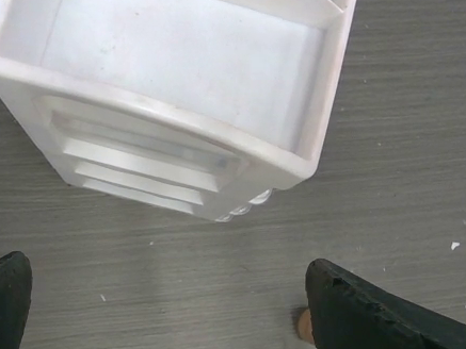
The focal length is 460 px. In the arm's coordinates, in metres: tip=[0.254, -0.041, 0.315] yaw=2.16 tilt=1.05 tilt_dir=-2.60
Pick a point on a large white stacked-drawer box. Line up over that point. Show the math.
Large white stacked-drawer box: at (159, 55)
Where the gripper would land: (143, 283)
Offset right in the image ≈ 0.002 m
Offset up in the image ≈ 0.124 m
Image right, in the arm's axes = (cos(yaw), sin(yaw)) = (cos(2.16), sin(2.16)) = (-0.556, 0.831)
Image up, in the arm's axes = (-sin(yaw), cos(yaw)) = (-0.831, -0.556)
Move = offset right * image right + offset up * image up = 0.002 * (-0.556, 0.831) + 0.124 * (-0.831, -0.556) = (-0.104, -0.067) m
Target = tip + move = (0.254, -0.041) + (-0.104, -0.067) = (0.150, -0.108) m
Distance to move = sqrt((-0.104)^2 + (-0.067)^2) = 0.124 m
Lined up before the move (within 0.02 m)? 0.124 >= 0.02, so no
